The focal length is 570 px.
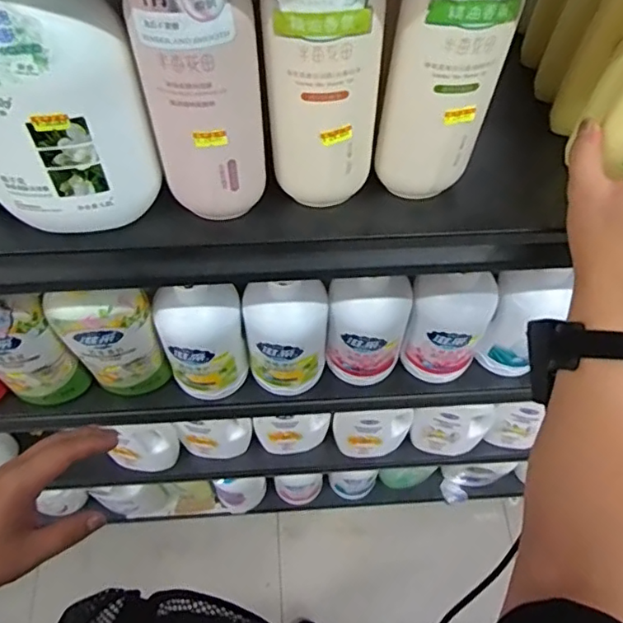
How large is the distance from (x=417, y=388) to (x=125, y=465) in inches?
21.37

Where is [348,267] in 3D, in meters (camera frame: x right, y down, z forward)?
(0.031, -0.037, 0.472)

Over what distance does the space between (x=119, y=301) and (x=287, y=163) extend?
0.255m

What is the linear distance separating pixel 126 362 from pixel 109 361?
0.065 ft

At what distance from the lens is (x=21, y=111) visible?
33.8cm

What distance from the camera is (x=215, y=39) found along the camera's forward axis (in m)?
0.320

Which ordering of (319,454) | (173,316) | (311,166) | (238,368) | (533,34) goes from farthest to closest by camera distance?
1. (319,454)
2. (238,368)
3. (173,316)
4. (533,34)
5. (311,166)

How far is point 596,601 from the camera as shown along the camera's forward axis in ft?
1.067

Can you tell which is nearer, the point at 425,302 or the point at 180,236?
the point at 180,236

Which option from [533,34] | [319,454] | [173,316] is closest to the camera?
[533,34]

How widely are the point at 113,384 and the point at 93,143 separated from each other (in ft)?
1.305

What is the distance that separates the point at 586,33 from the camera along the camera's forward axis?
43.9 cm

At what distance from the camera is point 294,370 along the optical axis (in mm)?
676

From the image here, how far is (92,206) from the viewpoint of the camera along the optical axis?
1.330 ft

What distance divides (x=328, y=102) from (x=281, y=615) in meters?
1.328

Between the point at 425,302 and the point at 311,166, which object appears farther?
the point at 425,302

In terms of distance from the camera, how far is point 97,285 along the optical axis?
18.60 inches

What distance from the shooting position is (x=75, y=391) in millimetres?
717

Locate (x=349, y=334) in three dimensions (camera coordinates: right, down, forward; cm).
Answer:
(4.3, 2.7, 64.1)

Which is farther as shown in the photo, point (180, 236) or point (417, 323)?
point (417, 323)

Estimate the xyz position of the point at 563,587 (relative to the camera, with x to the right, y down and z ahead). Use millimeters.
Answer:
(150, 165, 337)

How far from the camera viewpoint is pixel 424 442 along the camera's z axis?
3.332ft

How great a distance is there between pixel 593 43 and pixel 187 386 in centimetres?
55.1
